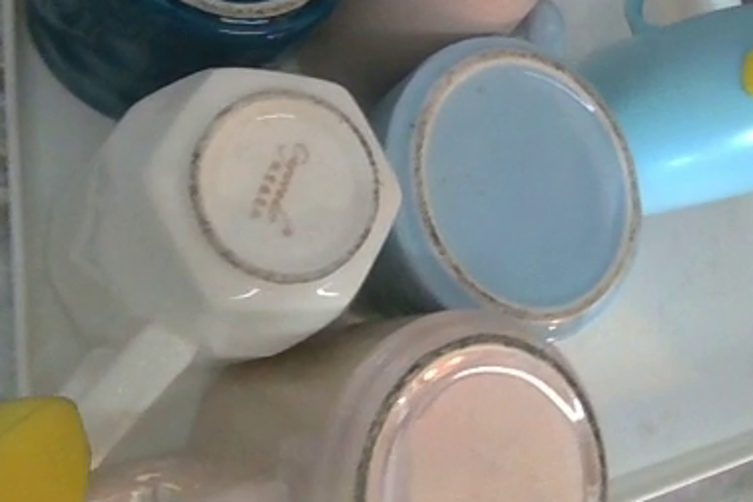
If the bigger blue mug at <706, 140> and the small light blue mug at <520, 214> were both pushed rightward across the camera's view, which of the bigger blue mug at <706, 140> or the small light blue mug at <520, 214> would be in the lead?
A: the small light blue mug B: the bigger blue mug
=> B
Is it wrong to say that the small light blue mug at <520, 214> sits left of the bigger blue mug at <706, 140> from the camera's point of view?
A: no B: yes
=> A
